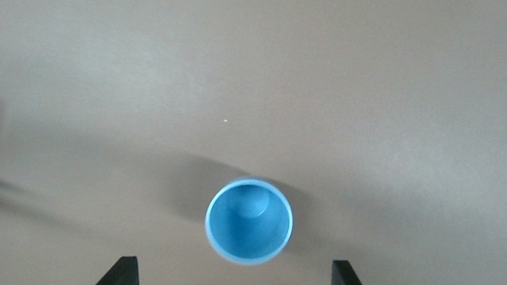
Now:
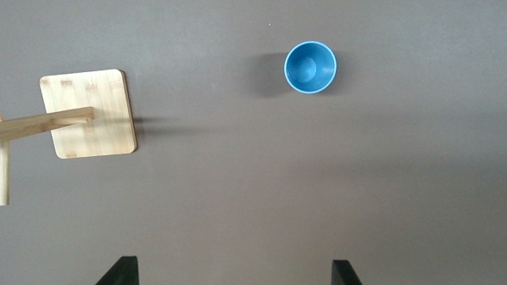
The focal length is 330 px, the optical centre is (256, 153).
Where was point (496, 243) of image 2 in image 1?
out of view
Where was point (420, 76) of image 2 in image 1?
[401, 266]
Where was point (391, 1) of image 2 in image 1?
[395, 155]
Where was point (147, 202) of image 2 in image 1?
out of view
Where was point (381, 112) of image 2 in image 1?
out of view
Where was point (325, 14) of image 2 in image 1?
[305, 139]
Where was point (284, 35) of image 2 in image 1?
[239, 143]
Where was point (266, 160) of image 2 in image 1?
out of view
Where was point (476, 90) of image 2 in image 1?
out of view
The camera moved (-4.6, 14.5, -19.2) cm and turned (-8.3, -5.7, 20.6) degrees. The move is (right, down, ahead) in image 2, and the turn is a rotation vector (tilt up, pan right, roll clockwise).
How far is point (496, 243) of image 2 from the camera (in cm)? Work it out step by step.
Same point in image 1: out of view, so can't triangulate
Depth ≈ 67.4 cm
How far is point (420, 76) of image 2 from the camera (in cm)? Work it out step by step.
Same point in image 1: (401, 266)
Lens distortion: small
With the camera's turn undone = (401, 266) rotated by (8.3, 5.7, -20.6) degrees = (460, 156)
Parallax in y = 156 - 76 = 80 px
Pixels from centre = 156 - 153 = 3 px
Depth = (focal length × move down - pixels from centre × move ahead) / parallax = (330 × 14.5 - 3 × (-19.2)) / 80 = (4785 - (-57.6)) / 80 = 4842.6 / 80 = 60.5 cm
